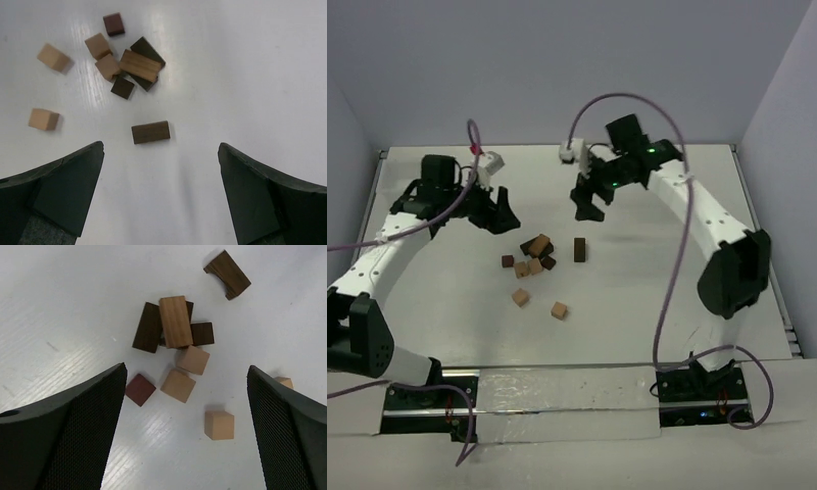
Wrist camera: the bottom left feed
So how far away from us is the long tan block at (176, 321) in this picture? It's roughly 29.0 centimeters from the lens.
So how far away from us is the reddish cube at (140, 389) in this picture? It's roughly 30.0 centimeters from the lens.
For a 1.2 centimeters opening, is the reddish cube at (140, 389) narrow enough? No
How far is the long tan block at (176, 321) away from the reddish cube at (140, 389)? Roughly 9.3 centimeters in a straight line.
